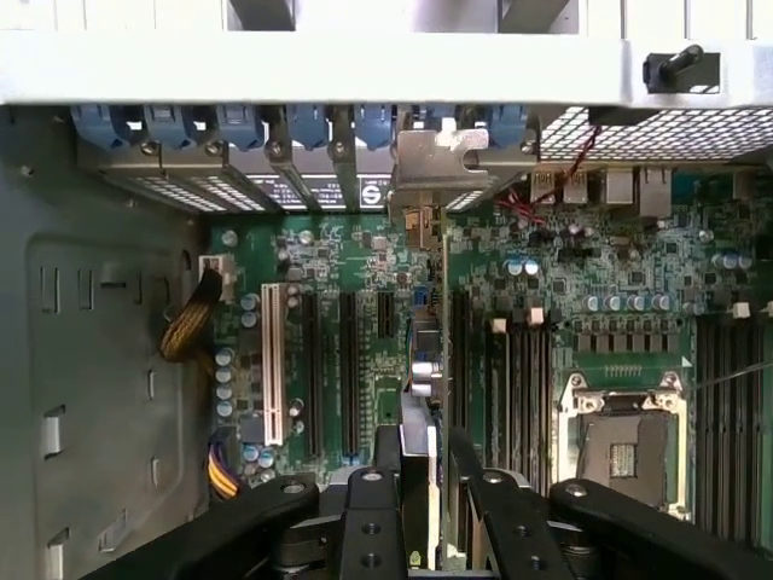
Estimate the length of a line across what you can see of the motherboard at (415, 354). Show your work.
Physical size ≈ 30.8 cm
Edge pixels: (216, 354), (762, 354)
Apparent size = 762 - 216 = 546 px
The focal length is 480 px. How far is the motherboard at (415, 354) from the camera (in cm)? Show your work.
Distance = focal length × physical size / apparent size = 480 × 30.8 / 546 = 27.1 cm
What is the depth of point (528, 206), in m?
0.257
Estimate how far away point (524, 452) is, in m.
0.265
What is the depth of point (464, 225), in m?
0.266
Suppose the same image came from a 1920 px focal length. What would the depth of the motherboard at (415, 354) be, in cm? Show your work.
Distance = focal length × physical size / apparent size = 1920 × 30.8 / 546 = 108.3 cm
